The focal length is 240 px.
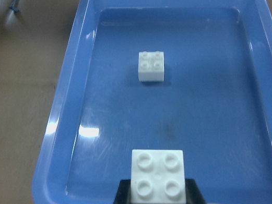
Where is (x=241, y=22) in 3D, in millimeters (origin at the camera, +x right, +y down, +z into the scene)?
(154, -116, 355)

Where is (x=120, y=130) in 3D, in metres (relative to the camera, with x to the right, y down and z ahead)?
(-0.018, 0.033, 0.280)

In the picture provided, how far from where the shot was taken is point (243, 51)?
32.9cm

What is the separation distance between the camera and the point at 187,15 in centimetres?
37.2

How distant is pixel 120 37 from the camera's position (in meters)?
0.358

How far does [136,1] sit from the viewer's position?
0.378 m

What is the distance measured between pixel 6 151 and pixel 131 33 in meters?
0.228

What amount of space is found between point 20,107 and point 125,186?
218 millimetres

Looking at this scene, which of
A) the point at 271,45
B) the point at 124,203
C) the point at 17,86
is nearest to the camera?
the point at 124,203

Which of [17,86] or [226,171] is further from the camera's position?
[17,86]

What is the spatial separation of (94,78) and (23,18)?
182 millimetres

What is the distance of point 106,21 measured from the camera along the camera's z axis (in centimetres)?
37.8

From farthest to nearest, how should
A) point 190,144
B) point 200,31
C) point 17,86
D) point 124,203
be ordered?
point 200,31 → point 17,86 → point 190,144 → point 124,203

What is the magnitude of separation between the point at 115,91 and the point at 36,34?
0.557ft

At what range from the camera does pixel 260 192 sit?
0.771 ft

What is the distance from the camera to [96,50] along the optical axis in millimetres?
349

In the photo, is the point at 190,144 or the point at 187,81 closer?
the point at 190,144

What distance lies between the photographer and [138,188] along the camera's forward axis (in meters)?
0.141

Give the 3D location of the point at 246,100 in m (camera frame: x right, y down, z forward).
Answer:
(0.132, -0.002, 0.289)

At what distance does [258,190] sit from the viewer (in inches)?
9.29

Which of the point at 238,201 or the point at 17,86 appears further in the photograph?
the point at 17,86

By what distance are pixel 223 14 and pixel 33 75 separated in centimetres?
29.0
